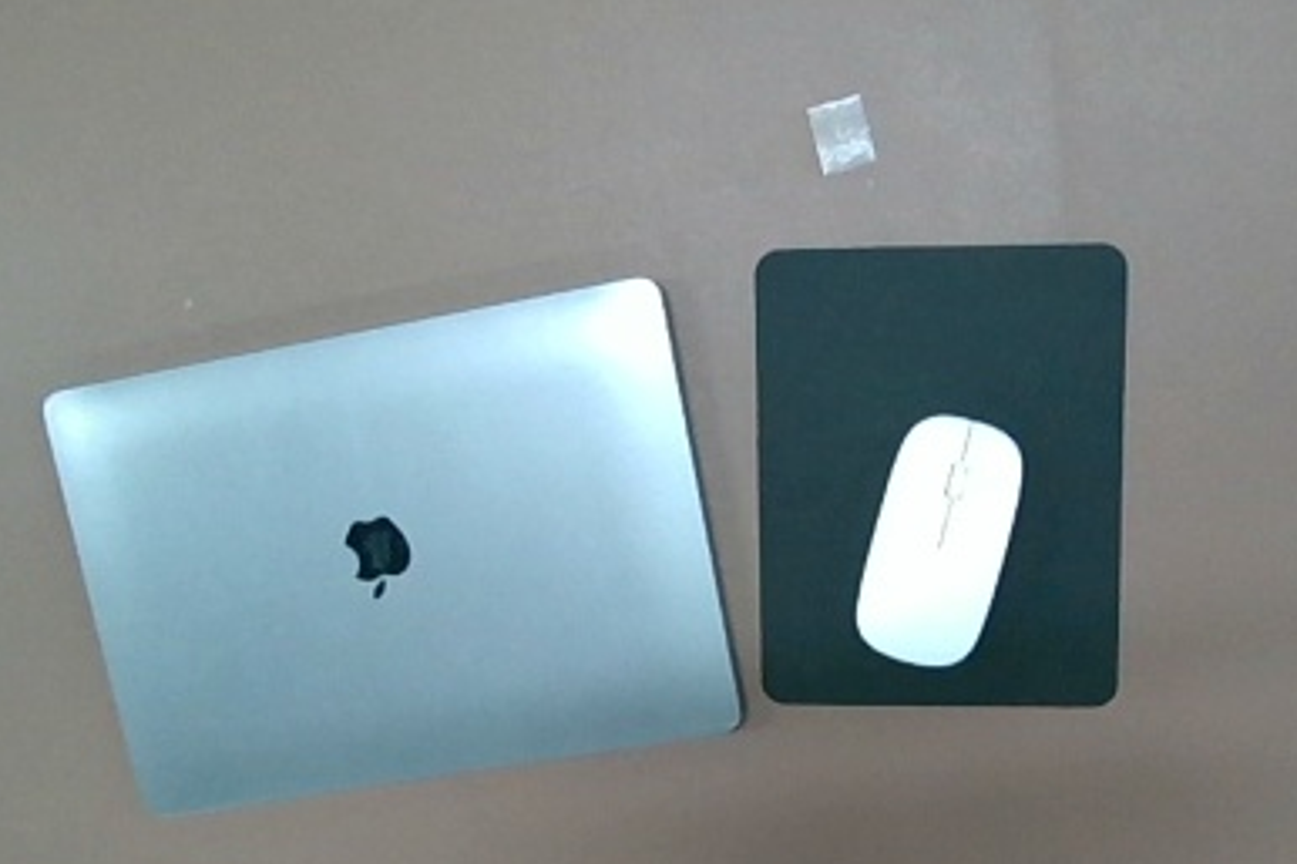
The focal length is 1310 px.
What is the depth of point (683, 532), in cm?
58.9
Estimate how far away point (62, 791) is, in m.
0.653
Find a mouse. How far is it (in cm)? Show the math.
Pixel: (939, 539)
Edge pixels: (907, 660), (973, 420)
Size in the image = √((973 − 907)² + (660 − 420)²) = 249 px
Real size ≈ 11.3 cm
Depth = focal length × real size ÷ size in the image = 1310 × 11.3 ÷ 249 = 59.4 cm
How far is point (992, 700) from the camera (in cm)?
60.0
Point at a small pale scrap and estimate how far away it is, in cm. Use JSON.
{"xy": [841, 126], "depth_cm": 56.6}
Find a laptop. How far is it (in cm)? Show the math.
Pixel: (411, 549)
Edge pixels: (95, 620), (701, 501)
Size in the image = √((701 − 95)² + (620 − 501)²) = 618 px
Real size ≈ 30.2 cm
Depth = focal length × real size ÷ size in the image = 1310 × 30.2 ÷ 618 = 64.0 cm
